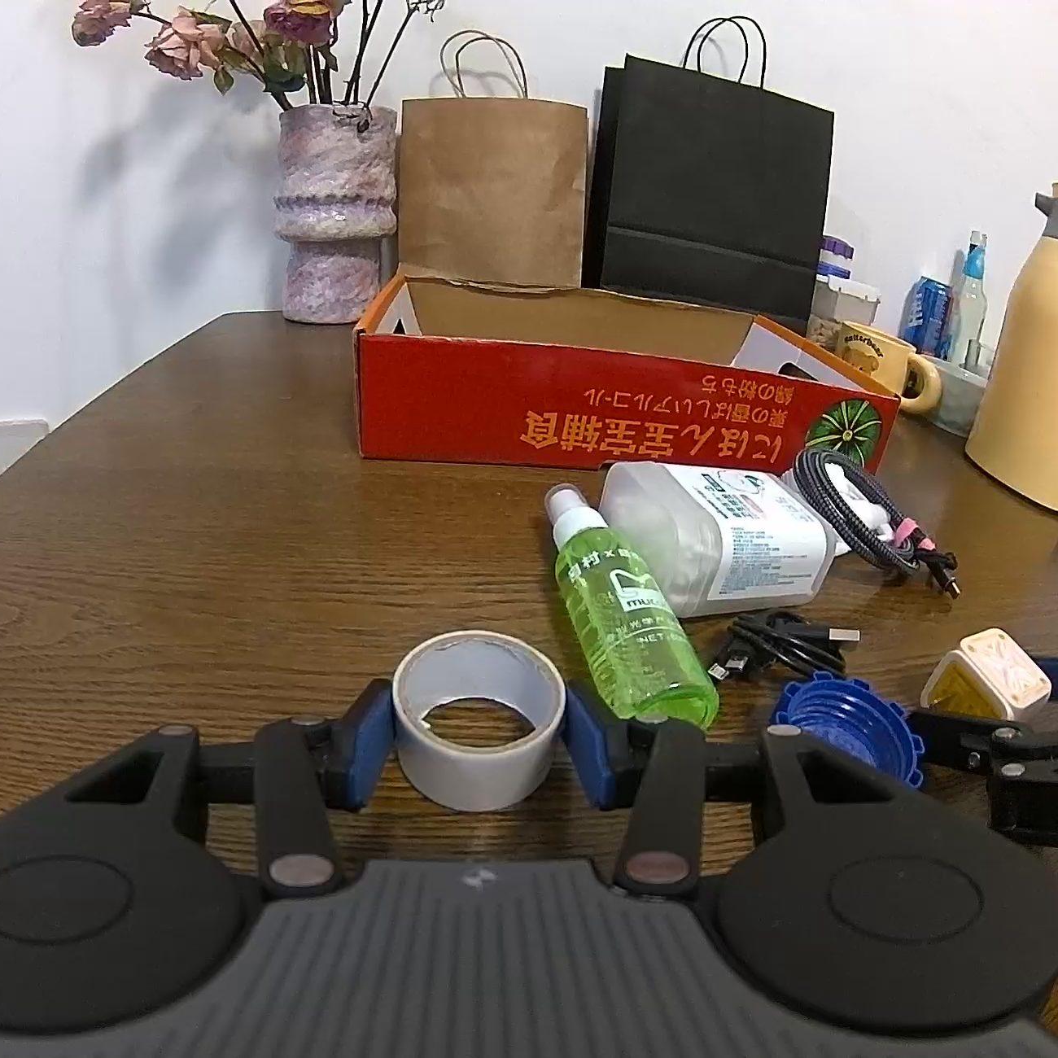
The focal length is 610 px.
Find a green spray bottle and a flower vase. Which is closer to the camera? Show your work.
Green spray bottle: at (645, 670), depth ≈ 16.0 cm
Flower vase: at (333, 200), depth ≈ 51.8 cm
Comparison: 16.0 < 51.8
Answer: green spray bottle
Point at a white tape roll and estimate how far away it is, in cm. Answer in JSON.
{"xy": [455, 666], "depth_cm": 17.1}
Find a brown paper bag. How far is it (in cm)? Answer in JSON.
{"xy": [491, 174], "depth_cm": 56.2}
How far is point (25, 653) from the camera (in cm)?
17.5
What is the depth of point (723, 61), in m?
0.520
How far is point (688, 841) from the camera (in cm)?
6.4
